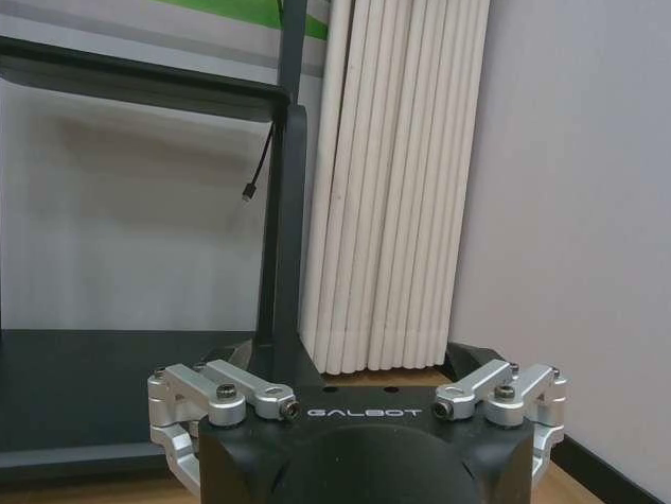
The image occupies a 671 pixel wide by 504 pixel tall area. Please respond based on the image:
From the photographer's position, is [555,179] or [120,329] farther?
[120,329]

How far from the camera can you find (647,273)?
0.630 m

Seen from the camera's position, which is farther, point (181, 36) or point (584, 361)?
point (181, 36)

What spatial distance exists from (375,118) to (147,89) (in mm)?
444

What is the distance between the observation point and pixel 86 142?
839 millimetres

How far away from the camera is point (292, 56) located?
2.634ft

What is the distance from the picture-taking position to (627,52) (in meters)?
0.673

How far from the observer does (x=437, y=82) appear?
2.976ft

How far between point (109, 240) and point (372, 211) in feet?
1.886

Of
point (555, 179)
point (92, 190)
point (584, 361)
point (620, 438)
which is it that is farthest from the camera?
point (92, 190)

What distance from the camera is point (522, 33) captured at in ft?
2.871

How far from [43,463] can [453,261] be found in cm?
84.5

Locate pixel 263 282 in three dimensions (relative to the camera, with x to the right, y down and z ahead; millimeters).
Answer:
(-152, 66, 876)

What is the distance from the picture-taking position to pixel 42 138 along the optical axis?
2.667 feet

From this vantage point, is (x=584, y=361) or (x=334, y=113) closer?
(x=584, y=361)

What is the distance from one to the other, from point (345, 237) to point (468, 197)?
33.4 cm

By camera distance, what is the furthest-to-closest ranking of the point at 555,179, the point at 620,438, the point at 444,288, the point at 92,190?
the point at 444,288 → the point at 92,190 → the point at 555,179 → the point at 620,438

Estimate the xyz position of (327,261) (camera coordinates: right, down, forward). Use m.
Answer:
(-0.018, 0.021, 0.897)

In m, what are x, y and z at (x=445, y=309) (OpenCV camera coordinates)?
(0.269, 0.141, 1.014)

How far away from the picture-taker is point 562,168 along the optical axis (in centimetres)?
77.2

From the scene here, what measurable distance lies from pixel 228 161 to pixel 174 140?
0.122 meters

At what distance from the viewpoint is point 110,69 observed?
22.91 inches

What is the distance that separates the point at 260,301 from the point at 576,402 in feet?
2.061
